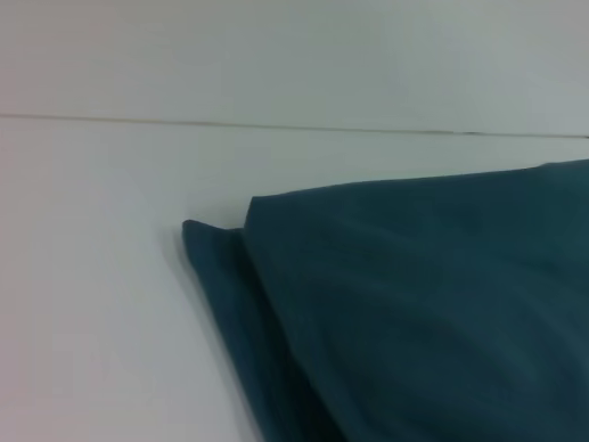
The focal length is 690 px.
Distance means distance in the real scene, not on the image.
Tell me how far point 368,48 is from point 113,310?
0.924 ft

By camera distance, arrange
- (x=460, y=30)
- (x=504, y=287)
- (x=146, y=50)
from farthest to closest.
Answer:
(x=460, y=30), (x=146, y=50), (x=504, y=287)

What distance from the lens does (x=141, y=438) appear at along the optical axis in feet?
0.739

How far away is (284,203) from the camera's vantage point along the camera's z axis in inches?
12.53

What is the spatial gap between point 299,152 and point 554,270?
14.1 centimetres

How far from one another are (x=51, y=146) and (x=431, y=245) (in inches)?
7.00

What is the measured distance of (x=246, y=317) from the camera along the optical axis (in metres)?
0.271

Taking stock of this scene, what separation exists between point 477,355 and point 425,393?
3.4cm

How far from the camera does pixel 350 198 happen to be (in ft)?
1.106

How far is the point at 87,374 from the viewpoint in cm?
23.5

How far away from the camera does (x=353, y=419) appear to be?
250 millimetres

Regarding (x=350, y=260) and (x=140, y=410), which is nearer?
(x=140, y=410)

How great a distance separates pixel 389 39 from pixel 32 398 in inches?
13.89

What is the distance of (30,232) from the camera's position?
0.271m

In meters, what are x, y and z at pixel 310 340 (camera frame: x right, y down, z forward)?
(0.006, 0.046, 0.268)

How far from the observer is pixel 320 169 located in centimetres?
35.4

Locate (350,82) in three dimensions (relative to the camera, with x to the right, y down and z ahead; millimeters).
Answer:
(34, -85, 427)

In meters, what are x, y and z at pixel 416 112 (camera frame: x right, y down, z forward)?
(0.075, -0.067, 0.426)

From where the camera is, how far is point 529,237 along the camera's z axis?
1.177ft

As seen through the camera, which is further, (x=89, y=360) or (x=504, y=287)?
(x=504, y=287)

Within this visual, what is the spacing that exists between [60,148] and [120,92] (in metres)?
0.054

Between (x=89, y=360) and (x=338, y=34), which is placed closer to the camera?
(x=89, y=360)

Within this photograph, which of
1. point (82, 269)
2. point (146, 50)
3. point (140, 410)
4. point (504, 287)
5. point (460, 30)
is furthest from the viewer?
point (460, 30)
